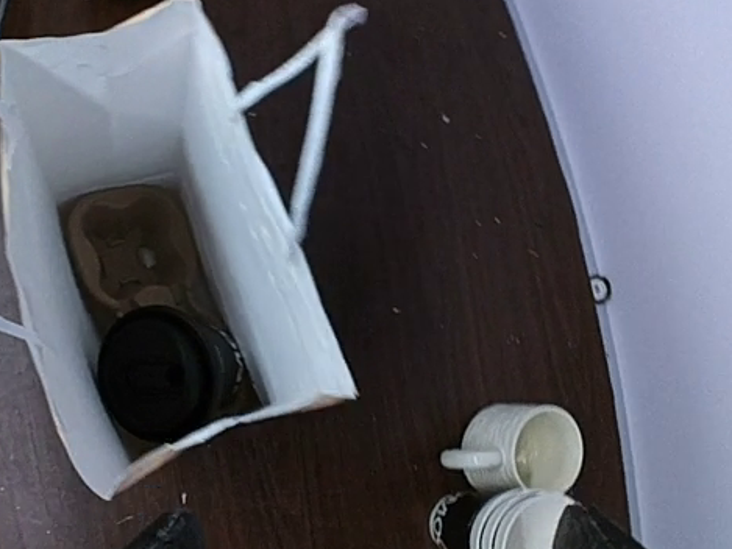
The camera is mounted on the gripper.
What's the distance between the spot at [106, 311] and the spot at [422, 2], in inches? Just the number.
22

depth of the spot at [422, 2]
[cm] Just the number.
67

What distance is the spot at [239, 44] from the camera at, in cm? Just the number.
54

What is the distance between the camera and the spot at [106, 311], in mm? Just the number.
396

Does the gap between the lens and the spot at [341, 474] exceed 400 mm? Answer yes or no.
Yes.

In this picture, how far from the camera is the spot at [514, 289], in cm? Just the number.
60

